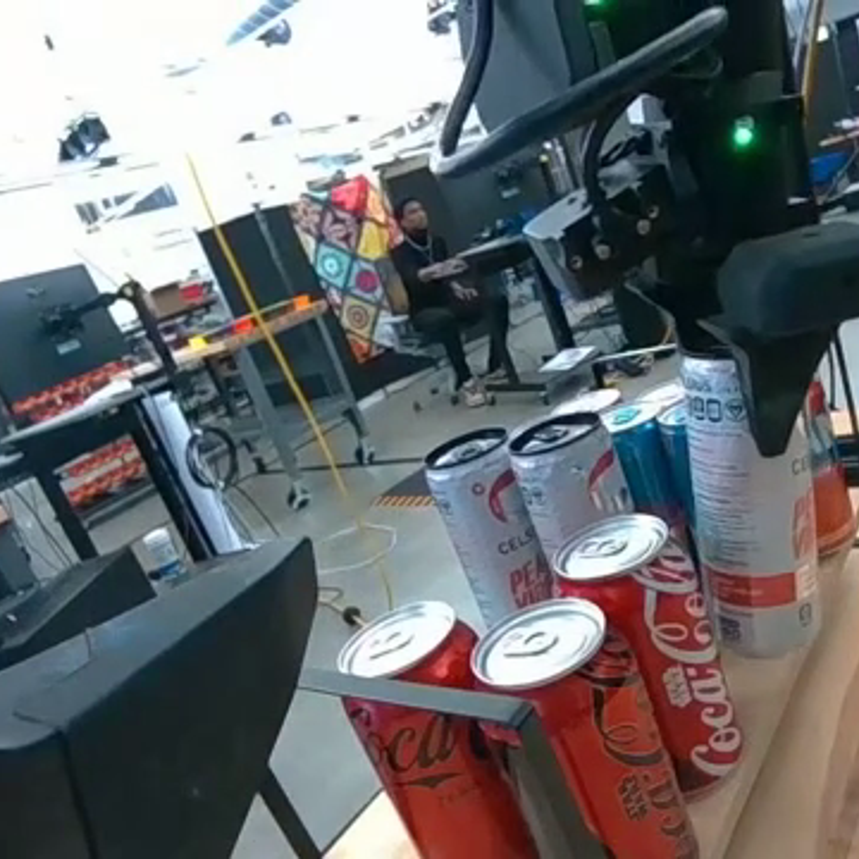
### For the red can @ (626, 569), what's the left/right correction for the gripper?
30 millimetres right

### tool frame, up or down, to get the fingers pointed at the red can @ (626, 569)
down

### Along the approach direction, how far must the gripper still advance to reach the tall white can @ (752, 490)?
231 millimetres

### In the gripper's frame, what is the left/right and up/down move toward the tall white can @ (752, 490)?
92 millimetres right; 90 millimetres down

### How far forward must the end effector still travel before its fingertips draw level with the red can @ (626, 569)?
192 millimetres

